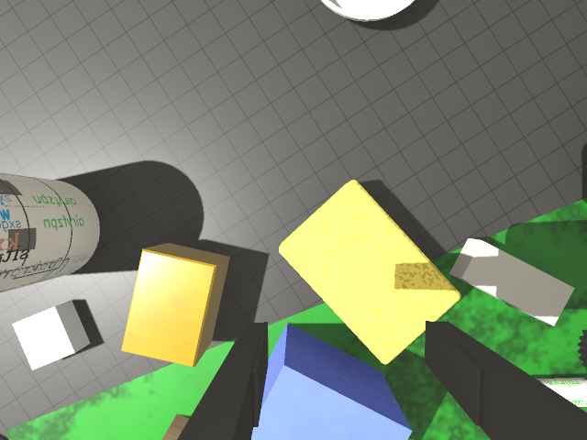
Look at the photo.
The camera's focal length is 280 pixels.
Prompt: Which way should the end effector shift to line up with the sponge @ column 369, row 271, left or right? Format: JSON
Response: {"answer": "right"}

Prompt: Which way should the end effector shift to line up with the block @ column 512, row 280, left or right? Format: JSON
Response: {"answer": "right"}

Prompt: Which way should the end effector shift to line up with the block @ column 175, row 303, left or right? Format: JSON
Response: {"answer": "left"}

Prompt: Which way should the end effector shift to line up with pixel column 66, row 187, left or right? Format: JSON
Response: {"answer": "left"}

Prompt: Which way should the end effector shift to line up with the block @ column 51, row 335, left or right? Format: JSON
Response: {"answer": "left"}

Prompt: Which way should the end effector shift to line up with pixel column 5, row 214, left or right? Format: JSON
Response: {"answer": "left"}

